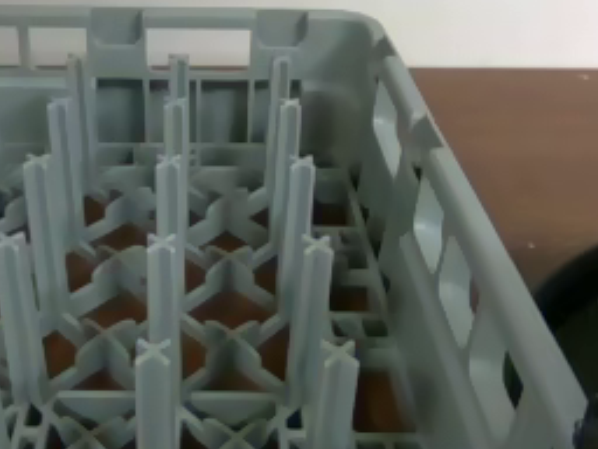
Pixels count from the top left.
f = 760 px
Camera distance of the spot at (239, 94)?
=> About 45 centimeters.
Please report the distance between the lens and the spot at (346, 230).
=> About 40 centimeters.
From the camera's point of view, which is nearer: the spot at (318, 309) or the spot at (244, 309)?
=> The spot at (318, 309).
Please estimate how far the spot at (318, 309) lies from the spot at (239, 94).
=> About 21 centimeters.
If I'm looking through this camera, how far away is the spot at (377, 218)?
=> About 38 centimeters.
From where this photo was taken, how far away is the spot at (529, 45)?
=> About 65 centimeters.
